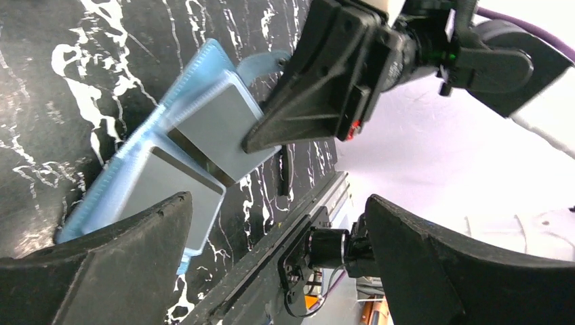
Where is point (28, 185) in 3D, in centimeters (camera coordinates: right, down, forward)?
(-13.5, 1.1, 15.4)

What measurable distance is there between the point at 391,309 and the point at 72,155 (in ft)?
0.62

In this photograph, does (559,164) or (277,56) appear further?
(559,164)

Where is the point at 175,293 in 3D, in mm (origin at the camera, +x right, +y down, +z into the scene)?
(-86, 103, 235)

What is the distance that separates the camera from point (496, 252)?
75 millimetres

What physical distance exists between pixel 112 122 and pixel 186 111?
2.40 inches

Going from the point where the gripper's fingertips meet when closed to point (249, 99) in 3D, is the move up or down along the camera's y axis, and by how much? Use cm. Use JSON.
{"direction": "up", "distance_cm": 6.3}

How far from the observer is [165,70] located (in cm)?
24.5

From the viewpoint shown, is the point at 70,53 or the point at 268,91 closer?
the point at 70,53

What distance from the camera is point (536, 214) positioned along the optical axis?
0.34 m

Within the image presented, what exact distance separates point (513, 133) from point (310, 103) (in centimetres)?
53.1

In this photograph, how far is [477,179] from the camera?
1.986ft

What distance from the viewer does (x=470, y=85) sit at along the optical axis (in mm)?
244

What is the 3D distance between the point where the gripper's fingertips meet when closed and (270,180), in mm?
243

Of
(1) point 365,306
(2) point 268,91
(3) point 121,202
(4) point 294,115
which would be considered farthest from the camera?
(1) point 365,306

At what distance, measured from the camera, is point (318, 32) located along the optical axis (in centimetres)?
20.7

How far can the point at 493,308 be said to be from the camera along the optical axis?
0.06 metres

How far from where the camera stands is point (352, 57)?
20.5cm

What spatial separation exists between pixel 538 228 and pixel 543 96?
174 millimetres

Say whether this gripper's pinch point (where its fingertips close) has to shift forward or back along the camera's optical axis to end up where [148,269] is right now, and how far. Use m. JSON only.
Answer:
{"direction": "back", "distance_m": 0.048}

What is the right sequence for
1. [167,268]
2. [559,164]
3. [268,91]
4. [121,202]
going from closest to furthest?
[167,268], [121,202], [268,91], [559,164]

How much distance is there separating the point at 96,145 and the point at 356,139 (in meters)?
0.57

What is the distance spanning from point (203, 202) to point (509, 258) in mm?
199

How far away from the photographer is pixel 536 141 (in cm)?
54.3

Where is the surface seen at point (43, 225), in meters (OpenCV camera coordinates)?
(-0.131, 0.033, 0.159)

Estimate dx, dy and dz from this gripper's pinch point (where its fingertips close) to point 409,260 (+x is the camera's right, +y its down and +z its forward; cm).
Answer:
(4.5, 1.5, -5.0)
